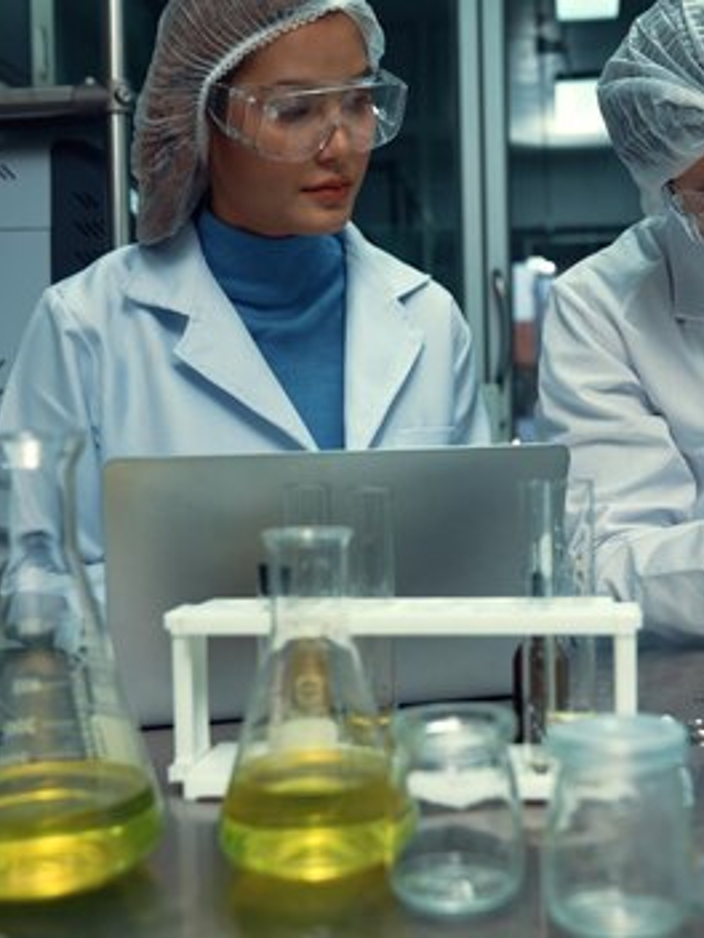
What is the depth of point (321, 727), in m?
0.657
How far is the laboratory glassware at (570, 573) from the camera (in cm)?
79.7
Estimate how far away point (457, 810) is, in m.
0.645
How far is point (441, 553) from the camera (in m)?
0.866
